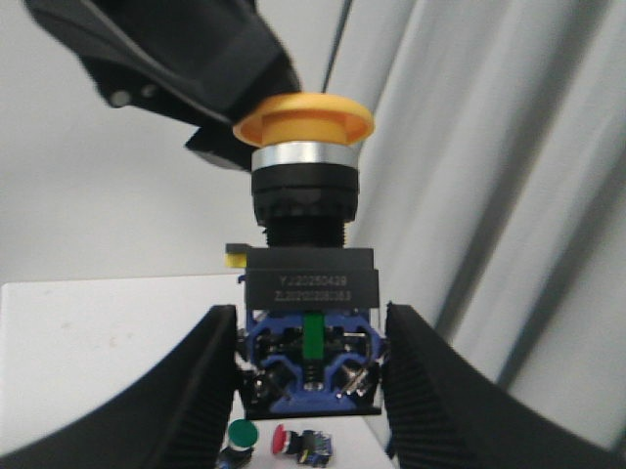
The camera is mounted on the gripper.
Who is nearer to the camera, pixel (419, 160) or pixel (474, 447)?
Pixel (474, 447).
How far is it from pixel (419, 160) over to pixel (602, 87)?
0.26 metres.
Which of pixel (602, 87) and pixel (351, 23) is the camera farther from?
Pixel (351, 23).
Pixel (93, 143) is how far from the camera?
0.72 metres.
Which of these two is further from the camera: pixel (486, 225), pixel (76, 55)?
Pixel (486, 225).
